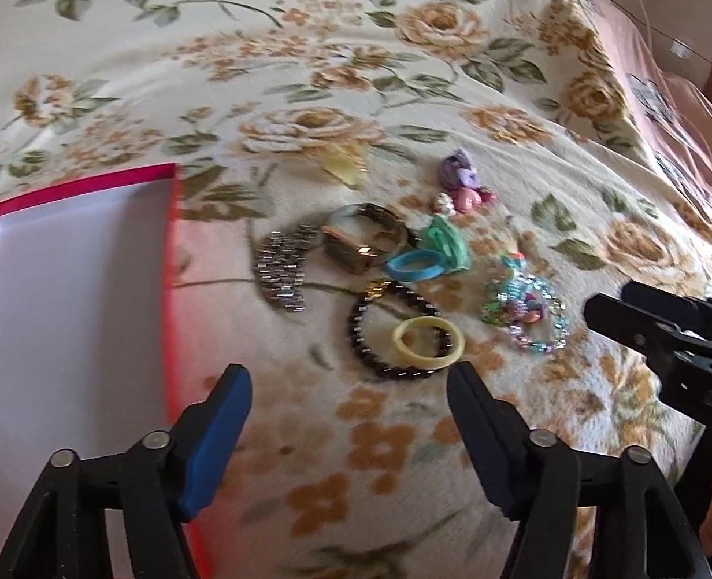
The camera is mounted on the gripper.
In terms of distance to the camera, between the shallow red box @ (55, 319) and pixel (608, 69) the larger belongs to pixel (608, 69).
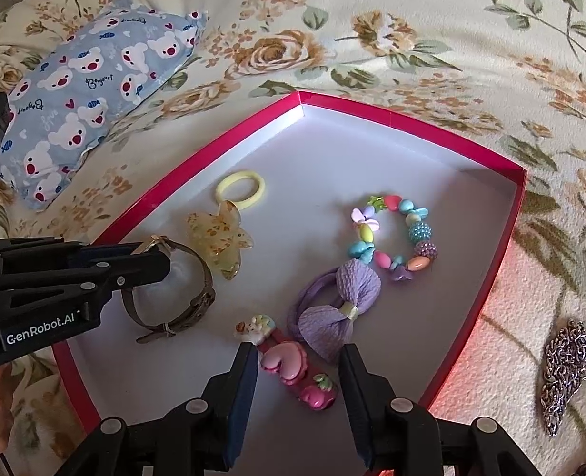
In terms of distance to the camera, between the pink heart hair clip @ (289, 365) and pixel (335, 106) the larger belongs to pixel (335, 106).
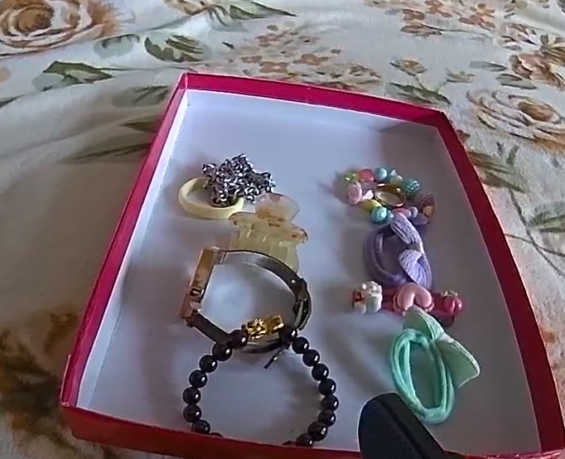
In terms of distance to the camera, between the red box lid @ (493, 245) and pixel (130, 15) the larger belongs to pixel (130, 15).
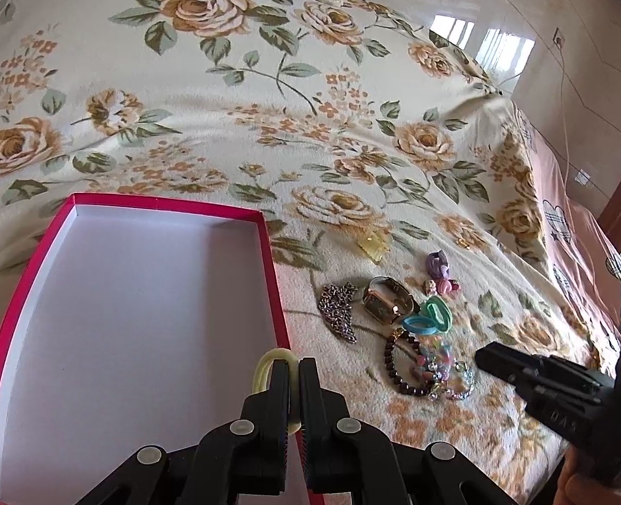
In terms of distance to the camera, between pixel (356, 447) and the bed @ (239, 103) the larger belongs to the bed @ (239, 103).
